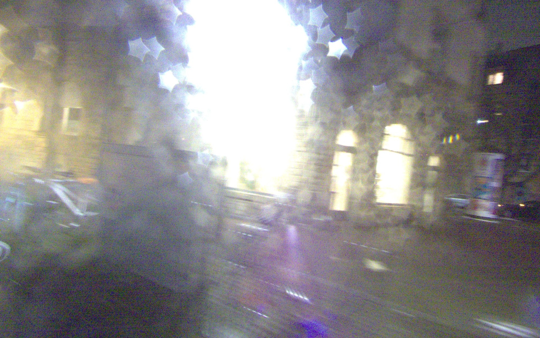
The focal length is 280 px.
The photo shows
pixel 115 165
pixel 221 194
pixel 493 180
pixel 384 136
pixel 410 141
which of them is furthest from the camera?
pixel 493 180

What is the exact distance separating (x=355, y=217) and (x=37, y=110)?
493 inches

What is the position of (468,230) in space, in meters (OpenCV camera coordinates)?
(7.49, 1.95, 10.51)

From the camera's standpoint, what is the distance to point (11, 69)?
35.6ft

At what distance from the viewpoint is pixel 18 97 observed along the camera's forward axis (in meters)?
11.2

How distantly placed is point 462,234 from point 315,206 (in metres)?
5.77

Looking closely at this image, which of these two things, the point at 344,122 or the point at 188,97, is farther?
the point at 188,97

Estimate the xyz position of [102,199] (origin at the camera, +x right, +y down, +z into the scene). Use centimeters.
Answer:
(-221, 28, 364)

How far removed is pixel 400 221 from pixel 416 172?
1.93 meters

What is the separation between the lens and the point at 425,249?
6.49 m

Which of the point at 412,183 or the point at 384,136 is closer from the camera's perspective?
the point at 384,136

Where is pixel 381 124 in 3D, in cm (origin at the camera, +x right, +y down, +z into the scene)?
(346, -158, 871)

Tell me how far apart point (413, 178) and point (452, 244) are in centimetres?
332

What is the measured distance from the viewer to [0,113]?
1202 centimetres

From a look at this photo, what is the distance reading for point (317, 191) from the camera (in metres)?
7.27

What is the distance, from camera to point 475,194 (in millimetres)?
16179

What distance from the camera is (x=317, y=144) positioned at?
23.4ft

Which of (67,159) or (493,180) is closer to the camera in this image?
(67,159)

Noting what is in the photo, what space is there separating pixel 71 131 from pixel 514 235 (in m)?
17.4

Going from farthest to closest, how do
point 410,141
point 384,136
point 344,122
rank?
point 410,141
point 384,136
point 344,122

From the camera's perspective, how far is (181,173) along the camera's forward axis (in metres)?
3.10

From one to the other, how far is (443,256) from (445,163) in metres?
6.85

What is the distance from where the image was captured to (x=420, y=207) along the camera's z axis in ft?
34.8
